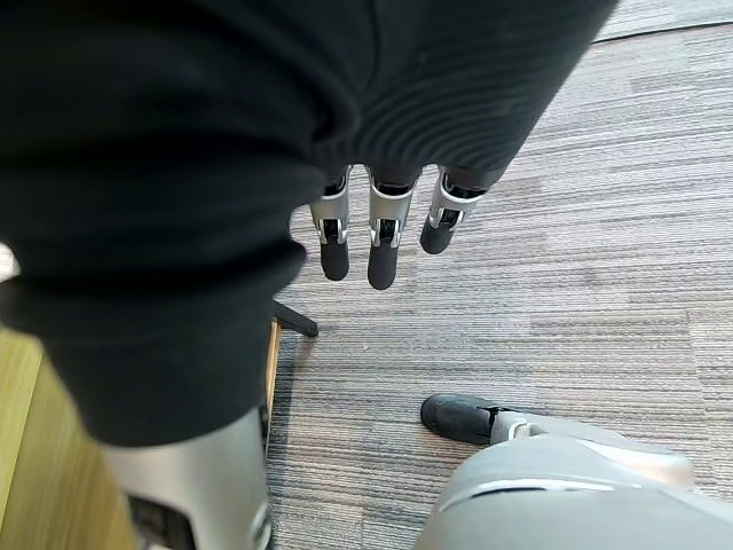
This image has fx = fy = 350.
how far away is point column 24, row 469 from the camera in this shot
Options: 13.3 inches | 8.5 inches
8.5 inches
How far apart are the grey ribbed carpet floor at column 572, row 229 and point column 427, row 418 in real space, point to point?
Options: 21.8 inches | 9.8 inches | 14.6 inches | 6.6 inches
14.6 inches
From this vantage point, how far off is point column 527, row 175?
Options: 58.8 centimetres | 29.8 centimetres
58.8 centimetres
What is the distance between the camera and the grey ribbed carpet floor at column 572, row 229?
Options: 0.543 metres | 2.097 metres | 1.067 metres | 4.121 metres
0.543 metres
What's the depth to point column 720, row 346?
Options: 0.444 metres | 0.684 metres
0.444 metres
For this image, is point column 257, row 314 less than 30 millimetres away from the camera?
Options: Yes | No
No
